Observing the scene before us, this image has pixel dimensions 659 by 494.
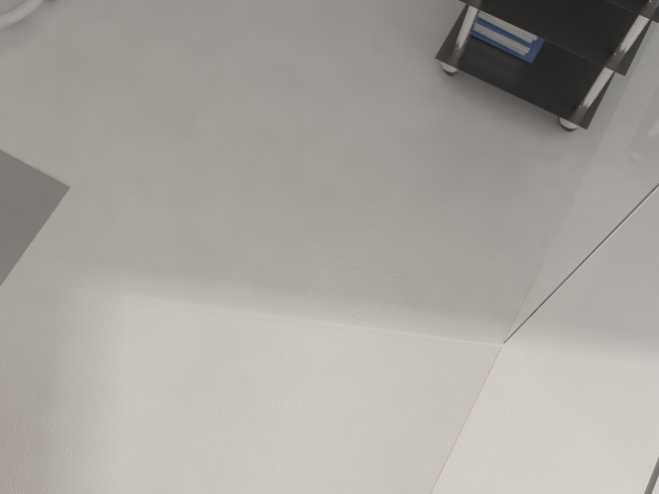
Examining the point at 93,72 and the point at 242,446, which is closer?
the point at 242,446

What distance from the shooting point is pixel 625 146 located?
2.54 meters

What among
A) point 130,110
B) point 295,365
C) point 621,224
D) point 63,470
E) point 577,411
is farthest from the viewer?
point 130,110

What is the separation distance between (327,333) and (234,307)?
311mm

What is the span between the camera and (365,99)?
3.19 metres

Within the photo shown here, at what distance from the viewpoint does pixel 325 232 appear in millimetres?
2980

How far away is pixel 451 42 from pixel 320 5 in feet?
1.72

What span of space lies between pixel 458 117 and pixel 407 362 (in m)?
0.92

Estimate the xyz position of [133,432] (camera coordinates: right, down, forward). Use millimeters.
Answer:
(-604, 573, 2670)

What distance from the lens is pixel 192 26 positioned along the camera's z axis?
325 centimetres

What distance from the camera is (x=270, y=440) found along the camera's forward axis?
8.85 ft

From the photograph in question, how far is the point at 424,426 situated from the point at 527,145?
1.08 m

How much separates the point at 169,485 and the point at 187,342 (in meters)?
0.45

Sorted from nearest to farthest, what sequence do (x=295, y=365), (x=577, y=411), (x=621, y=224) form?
(x=577, y=411) < (x=621, y=224) < (x=295, y=365)

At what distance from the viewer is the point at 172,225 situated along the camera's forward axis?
116 inches

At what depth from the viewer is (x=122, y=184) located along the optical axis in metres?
2.98

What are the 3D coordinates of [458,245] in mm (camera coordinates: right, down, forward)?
(428, -4, 3003)

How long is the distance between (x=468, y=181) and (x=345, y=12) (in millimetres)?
802

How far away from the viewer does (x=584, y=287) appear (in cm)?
200

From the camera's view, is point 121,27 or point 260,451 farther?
point 121,27

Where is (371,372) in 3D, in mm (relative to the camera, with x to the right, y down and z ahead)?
(132, 400, 2809)

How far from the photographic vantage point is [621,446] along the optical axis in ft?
3.79

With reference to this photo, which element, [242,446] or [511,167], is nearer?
[242,446]
